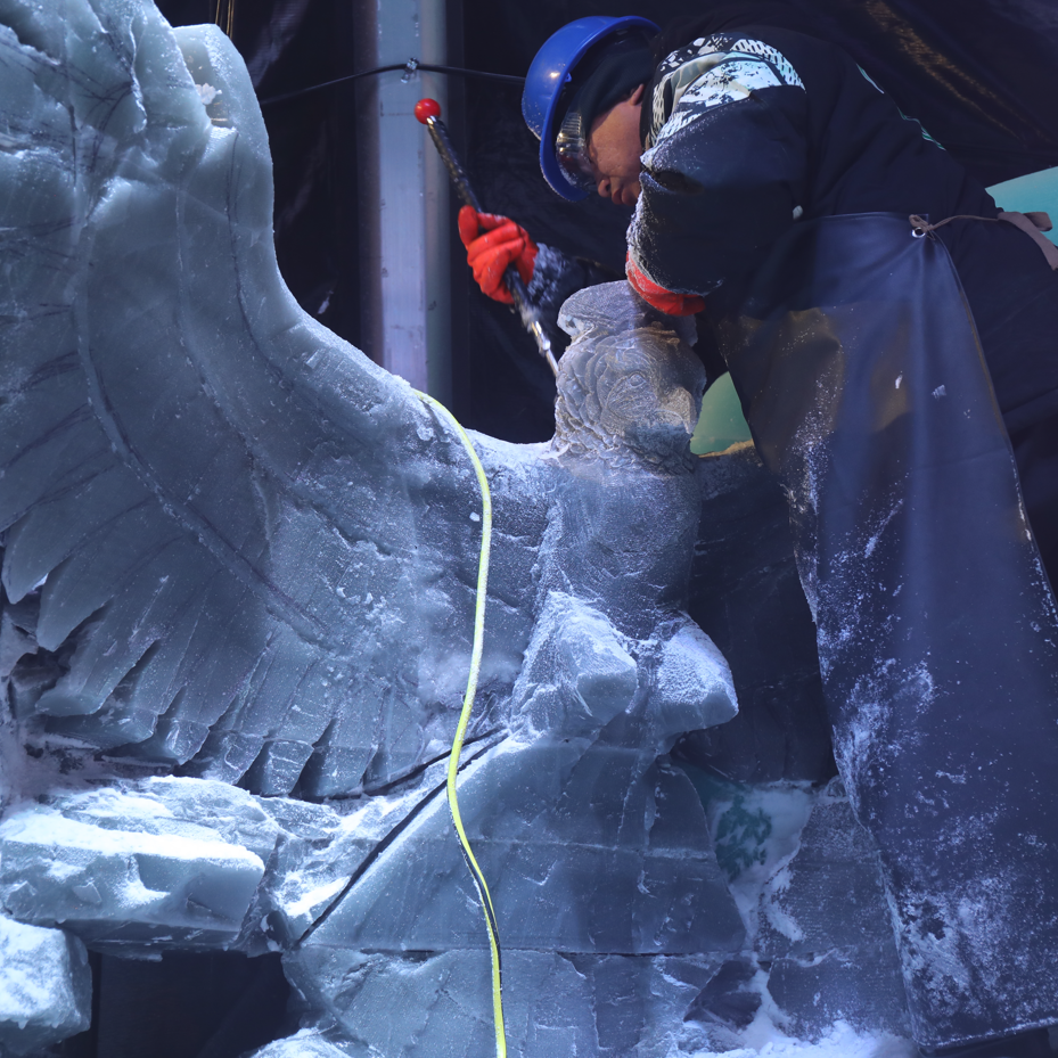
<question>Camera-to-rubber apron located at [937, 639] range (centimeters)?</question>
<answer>The picture puts the rubber apron located at [937, 639] at a depth of 221 centimeters.</answer>
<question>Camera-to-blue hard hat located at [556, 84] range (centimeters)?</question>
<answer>The picture puts the blue hard hat located at [556, 84] at a depth of 266 centimeters.</answer>
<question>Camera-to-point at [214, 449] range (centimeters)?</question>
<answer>The picture puts the point at [214, 449] at a depth of 203 centimeters.</answer>
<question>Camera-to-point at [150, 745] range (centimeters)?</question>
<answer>The picture puts the point at [150, 745] at a depth of 206 centimeters.</answer>
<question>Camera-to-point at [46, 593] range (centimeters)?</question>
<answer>The picture puts the point at [46, 593] at a depth of 191 centimeters.</answer>
